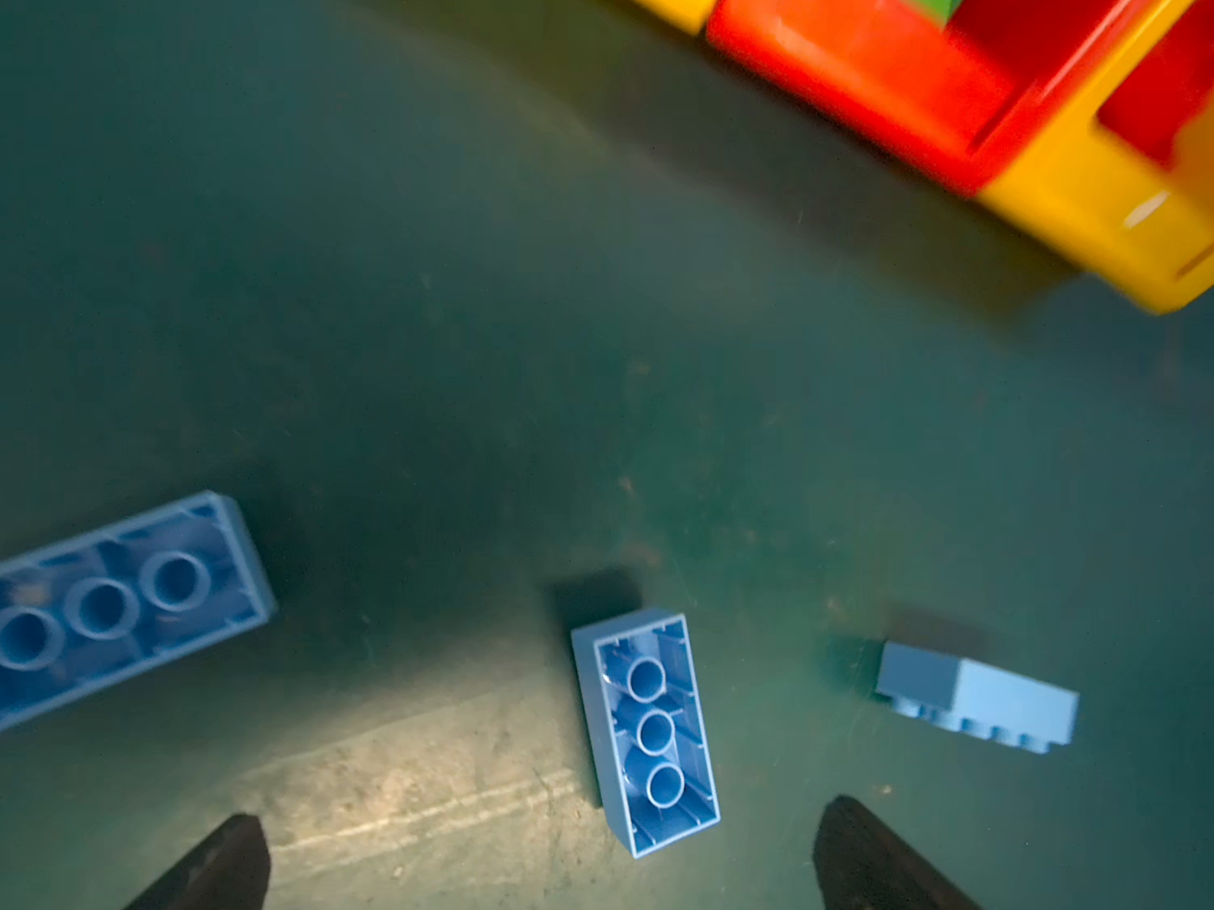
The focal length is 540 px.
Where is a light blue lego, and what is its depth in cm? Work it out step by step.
Pixel: (966, 697)
Opposite edges: (878, 674), (1073, 724)
Size in pixels = sqrt((1073 - 878)^2 + (724 - 674)^2) = 201 px
Physical size ≈ 7.5 cm
Distance = focal length * physical size / size in pixels = 540 * 7.5 / 201 = 20.1 cm
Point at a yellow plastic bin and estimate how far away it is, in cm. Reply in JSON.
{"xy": [1160, 221], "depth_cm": 20.5}
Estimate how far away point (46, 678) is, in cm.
12.6
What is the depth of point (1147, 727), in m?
0.28
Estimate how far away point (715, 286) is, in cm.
20.1
